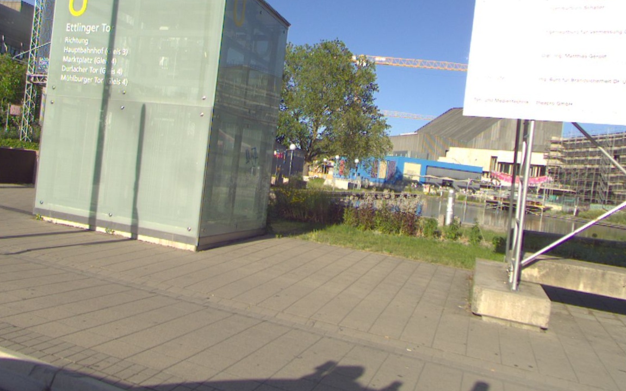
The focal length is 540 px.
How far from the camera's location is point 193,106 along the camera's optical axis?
8.09 m

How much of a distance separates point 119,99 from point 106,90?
308mm

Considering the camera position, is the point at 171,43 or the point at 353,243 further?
the point at 353,243

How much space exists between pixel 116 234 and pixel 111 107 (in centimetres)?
202

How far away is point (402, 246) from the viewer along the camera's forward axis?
38.5ft

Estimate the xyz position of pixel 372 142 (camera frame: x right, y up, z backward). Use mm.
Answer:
(8594, 7642, -80900)

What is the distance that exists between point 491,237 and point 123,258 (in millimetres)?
10493

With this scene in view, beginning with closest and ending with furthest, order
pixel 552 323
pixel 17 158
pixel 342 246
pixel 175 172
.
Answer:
pixel 552 323 → pixel 175 172 → pixel 342 246 → pixel 17 158

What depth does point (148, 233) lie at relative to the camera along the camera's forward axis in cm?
836

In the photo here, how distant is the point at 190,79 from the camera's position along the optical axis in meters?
8.12

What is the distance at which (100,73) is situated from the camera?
8612mm

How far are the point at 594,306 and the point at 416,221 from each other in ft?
18.4

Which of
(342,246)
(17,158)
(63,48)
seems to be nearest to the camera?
(63,48)

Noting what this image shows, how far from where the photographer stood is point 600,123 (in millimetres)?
6311

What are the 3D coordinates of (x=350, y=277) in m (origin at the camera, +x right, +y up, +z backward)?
(0.51, -1.12, -7.86)

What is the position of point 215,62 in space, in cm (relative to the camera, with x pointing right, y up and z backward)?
(-149, 196, -803)

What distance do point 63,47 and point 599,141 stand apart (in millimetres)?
8179

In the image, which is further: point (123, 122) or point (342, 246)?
point (342, 246)

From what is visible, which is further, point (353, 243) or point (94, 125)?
point (353, 243)

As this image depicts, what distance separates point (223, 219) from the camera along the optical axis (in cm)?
884

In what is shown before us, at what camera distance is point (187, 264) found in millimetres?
7202

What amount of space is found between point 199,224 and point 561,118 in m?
4.95

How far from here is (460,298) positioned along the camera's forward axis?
748cm
